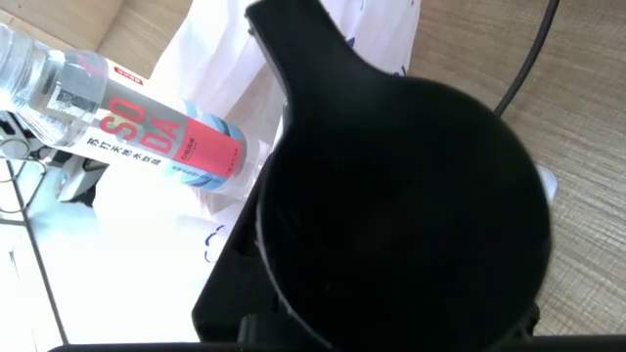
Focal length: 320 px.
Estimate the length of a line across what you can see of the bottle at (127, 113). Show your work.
Physical size: about 5.3 cm
Opposite edges: (113, 163), (138, 77)
Size in the image = sqrt((138 - 113)^2 + (163 - 77)^2) = 90 px
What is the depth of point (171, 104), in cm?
19.9
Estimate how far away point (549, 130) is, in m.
0.192
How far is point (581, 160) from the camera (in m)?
0.181
